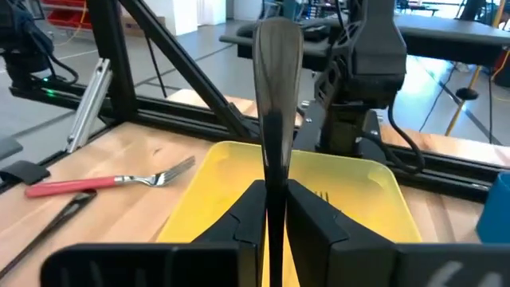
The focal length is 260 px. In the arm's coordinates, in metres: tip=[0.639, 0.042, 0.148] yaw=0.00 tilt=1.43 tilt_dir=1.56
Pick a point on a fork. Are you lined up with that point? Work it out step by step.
Fork: at (50, 188)
Where the gripper would land if it went straight down: below the picture
Offset right in the picture ≈ -0.239 m
Offset up in the picture ≈ 0.151 m
Picture right, in the arm's axes = (cos(yaw), sin(yaw)) = (cos(0.00), sin(0.00)) = (1.000, 0.000)
Picture up, in the arm's axes = (-sin(yaw), cos(yaw)) = (0.000, 1.000)
Move = offset right × picture right + offset up × picture up = -0.239 × (1.000, 0.000) + 0.151 × (0.000, 1.000) = (-0.239, 0.151) m
Goal = tip + move = (0.639, 0.042) + (-0.239, 0.151) = (0.400, 0.193) m
Length of the move = √((-0.239)² + 0.151²) = 0.283 m
Lined up (within 0.02 m)? 0.283 ≥ 0.02, so no
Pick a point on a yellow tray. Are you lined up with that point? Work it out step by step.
Yellow tray: at (356, 180)
Where the gripper would land if it went straight down: below the picture
Offset right in the picture ≈ 0.111 m
Offset up in the picture ≈ 0.146 m
Picture right, in the arm's axes = (cos(yaw), sin(yaw)) = (cos(0.00), sin(0.00)) = (1.000, 0.000)
Picture up, in the arm's axes = (-sin(yaw), cos(yaw)) = (0.000, 1.000)
Move = offset right × picture right + offset up × picture up = 0.111 × (1.000, 0.000) + 0.146 × (0.000, 1.000) = (0.111, 0.146) m
Goal = tip + move = (0.639, 0.042) + (0.111, 0.146) = (0.750, 0.188) m
Length of the move = √(0.111² + 0.146²) = 0.183 m
Lined up (within 0.02 m)? 0.183 ≥ 0.02, so no
